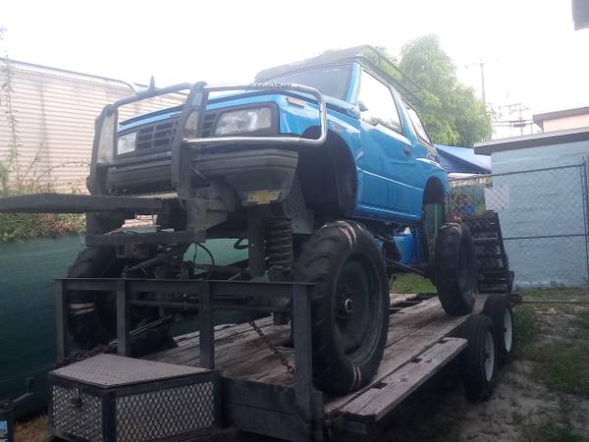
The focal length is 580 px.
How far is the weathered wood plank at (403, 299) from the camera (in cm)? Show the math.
Opposite edges: (389, 297), (416, 297)
Real span ~ 34.7 cm
Apparent span = 416 - 389 = 27 px
Depth = focal length * real span / apparent span = 580 * 34.7 / 27 = 745.4 cm
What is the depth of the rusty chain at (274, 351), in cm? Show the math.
Opposite edges: (250, 320), (294, 373)
Real span ~ 38.3 cm
Apparent span = sqrt((294 - 250)**2 + (373 - 320)**2) = 69 px
Depth = focal length * real span / apparent span = 580 * 38.3 / 69 = 321.9 cm
